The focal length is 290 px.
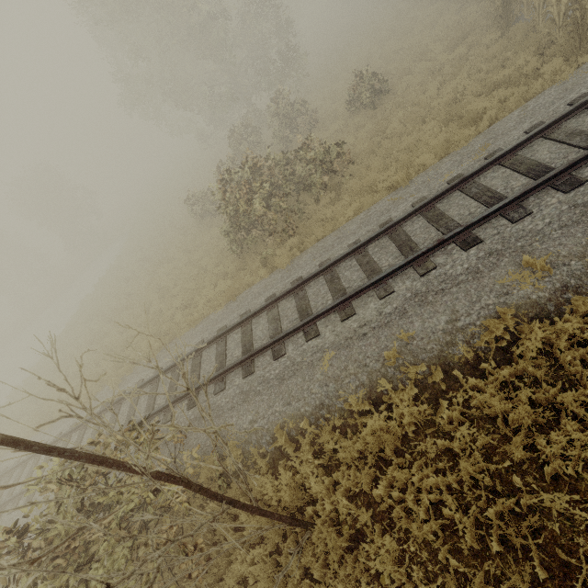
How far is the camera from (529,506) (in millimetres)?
4117

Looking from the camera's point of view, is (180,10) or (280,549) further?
(180,10)

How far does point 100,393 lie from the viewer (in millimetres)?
12977

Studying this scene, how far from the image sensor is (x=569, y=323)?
14.1 ft

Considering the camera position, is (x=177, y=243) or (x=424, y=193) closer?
(x=424, y=193)

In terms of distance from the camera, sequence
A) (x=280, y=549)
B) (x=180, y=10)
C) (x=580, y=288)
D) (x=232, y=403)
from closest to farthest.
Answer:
(x=580, y=288)
(x=280, y=549)
(x=232, y=403)
(x=180, y=10)

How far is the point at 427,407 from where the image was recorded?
5.50 meters

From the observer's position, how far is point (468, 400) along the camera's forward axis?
5.30 m

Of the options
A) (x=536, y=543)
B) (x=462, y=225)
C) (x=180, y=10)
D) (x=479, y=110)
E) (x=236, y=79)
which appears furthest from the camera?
(x=236, y=79)

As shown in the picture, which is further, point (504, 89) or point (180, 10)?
point (180, 10)

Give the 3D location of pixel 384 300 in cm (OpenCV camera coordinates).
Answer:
(209, 16, 680)

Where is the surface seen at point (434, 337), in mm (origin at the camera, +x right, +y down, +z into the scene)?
(2766, 862, 5805)

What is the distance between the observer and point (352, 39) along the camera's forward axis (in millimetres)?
28188

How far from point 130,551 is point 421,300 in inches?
290

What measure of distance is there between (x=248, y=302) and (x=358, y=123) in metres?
11.1

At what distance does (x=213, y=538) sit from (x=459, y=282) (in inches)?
294

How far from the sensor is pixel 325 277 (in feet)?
27.7

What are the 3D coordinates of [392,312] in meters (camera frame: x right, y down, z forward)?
(2.21, 0.42, 6.59)

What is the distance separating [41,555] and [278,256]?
9.51 meters
